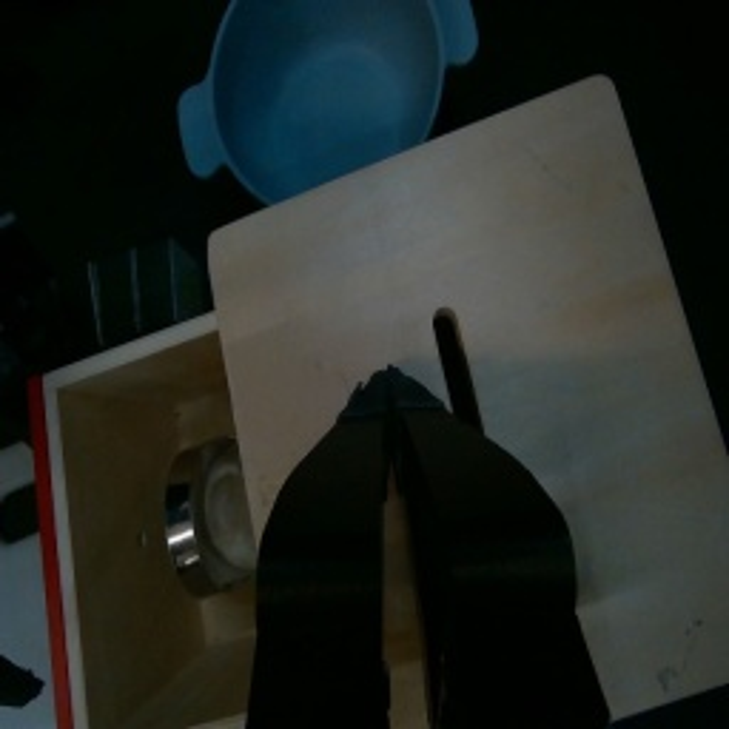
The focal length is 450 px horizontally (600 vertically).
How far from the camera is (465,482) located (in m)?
0.09

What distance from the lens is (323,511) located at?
0.08 meters

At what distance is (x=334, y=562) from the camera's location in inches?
2.82

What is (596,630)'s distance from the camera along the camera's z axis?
0.422 feet

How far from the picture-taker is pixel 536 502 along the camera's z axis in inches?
3.11

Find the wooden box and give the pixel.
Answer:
[528, 257]
